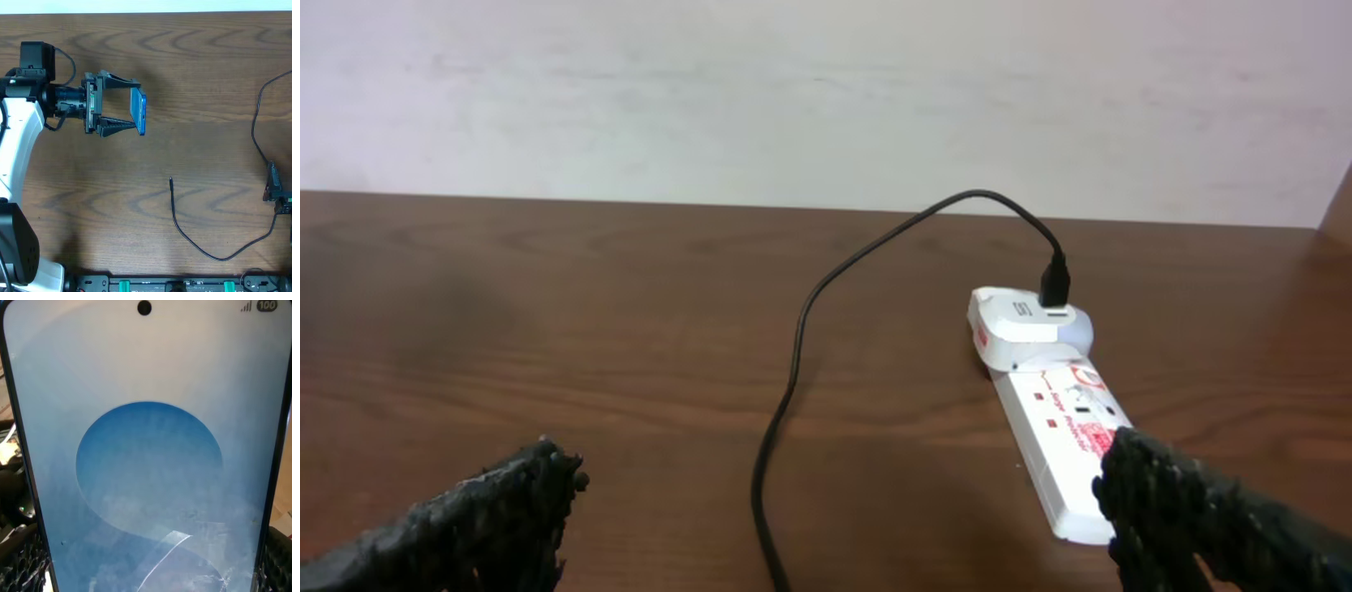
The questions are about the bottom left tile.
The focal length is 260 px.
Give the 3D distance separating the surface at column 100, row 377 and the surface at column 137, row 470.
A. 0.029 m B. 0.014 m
A
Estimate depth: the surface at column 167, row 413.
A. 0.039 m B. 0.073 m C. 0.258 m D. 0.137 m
B
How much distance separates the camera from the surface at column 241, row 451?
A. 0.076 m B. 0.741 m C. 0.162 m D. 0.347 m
A
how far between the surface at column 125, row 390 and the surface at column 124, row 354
0.009 m.
